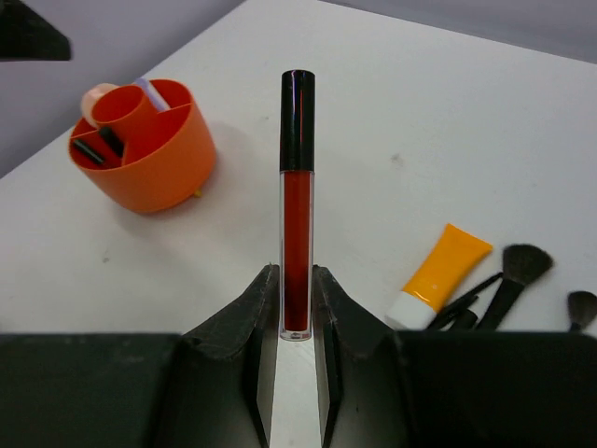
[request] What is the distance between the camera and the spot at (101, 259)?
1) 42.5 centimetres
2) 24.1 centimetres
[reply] 1
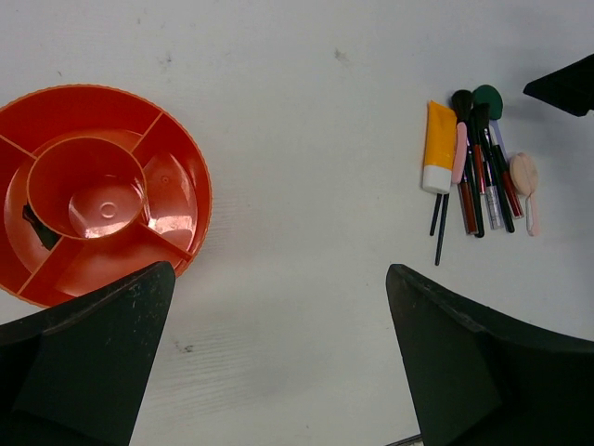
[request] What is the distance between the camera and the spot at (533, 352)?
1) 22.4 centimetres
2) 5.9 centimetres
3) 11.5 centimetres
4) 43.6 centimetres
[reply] 2
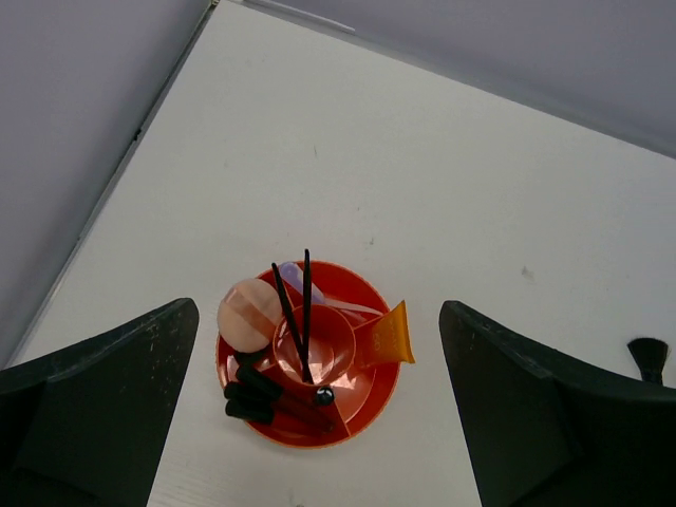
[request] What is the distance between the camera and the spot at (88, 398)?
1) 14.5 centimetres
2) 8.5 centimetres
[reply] 2
